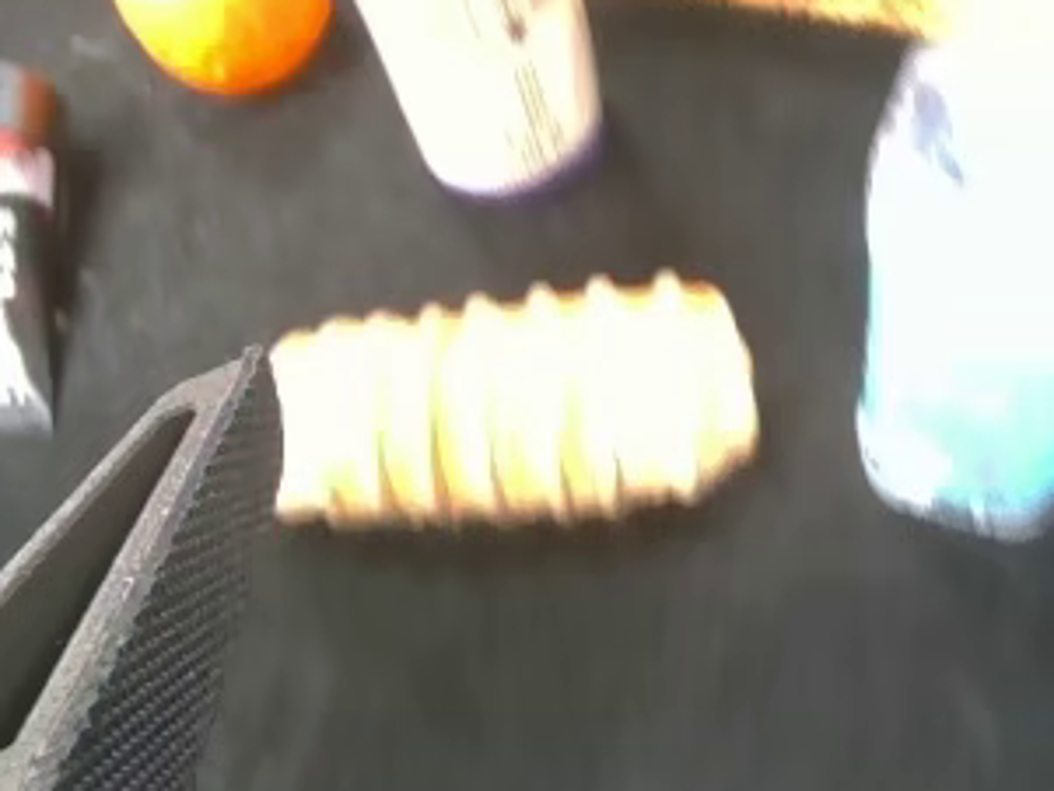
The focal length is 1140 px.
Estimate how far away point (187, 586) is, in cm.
9.6
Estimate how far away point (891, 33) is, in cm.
38.9
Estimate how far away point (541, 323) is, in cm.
32.0
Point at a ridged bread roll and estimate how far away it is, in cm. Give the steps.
Pixel: (541, 407)
Edge pixels: (503, 307), (521, 519)
Apparent size = √((521 − 503)² + (519 − 307)²) = 213 px
Physical size ≈ 6.1 cm
Depth = focal length × physical size / apparent size = 1140 × 6.1 / 213 = 32.6 cm
